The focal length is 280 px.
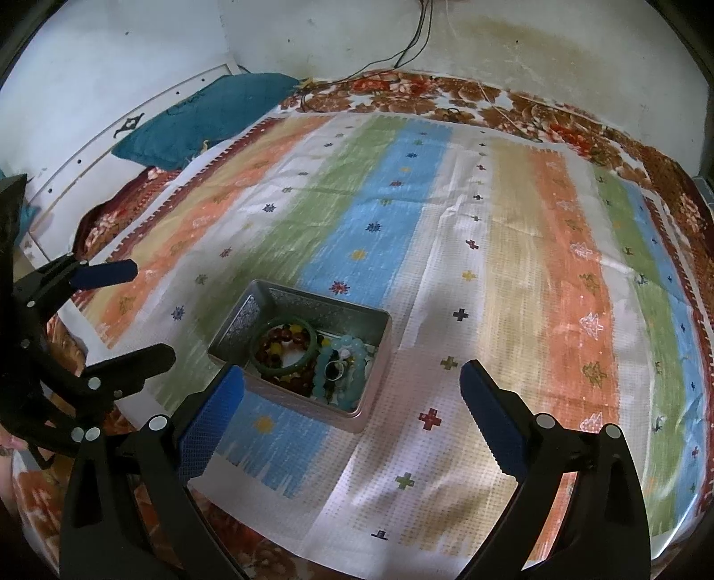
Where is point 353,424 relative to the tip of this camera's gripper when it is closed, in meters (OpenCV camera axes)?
(-0.004, 0.065, 0.063)

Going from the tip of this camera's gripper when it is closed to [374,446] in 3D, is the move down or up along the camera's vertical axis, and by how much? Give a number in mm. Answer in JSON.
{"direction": "down", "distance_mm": 96}

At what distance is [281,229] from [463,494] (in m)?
0.406

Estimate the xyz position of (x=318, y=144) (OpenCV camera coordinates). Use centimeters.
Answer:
(-8.7, -34.2, 56.8)

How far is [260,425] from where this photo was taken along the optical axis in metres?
0.227

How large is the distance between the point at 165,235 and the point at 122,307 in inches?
6.81

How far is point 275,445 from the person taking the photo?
21.4cm

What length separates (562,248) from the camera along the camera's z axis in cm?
32.2

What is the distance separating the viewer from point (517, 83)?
0.599m

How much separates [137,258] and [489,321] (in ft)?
1.941

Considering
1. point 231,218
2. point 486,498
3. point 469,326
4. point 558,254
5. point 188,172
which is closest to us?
point 486,498

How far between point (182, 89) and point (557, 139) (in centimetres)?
135.9

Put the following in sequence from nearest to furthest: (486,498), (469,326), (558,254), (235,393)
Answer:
(235,393), (486,498), (469,326), (558,254)

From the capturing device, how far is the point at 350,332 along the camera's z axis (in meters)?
0.268

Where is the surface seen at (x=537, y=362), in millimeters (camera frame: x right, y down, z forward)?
(193, 75, 239)

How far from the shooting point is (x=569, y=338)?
0.814ft

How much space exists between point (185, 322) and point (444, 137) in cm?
63.5

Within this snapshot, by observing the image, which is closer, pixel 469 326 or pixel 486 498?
pixel 486 498

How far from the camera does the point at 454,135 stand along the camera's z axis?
55.3 centimetres

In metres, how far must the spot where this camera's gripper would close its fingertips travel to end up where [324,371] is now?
0.131

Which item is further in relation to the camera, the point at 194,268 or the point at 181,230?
the point at 181,230

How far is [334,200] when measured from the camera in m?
0.435

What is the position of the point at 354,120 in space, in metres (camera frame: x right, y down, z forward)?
(-0.005, -0.469, 0.647)

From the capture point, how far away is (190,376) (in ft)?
0.842

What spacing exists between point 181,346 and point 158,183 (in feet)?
1.999

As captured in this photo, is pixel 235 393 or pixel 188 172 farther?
pixel 188 172

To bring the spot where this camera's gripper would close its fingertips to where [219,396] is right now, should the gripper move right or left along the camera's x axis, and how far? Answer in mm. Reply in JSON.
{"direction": "left", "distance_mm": 49}
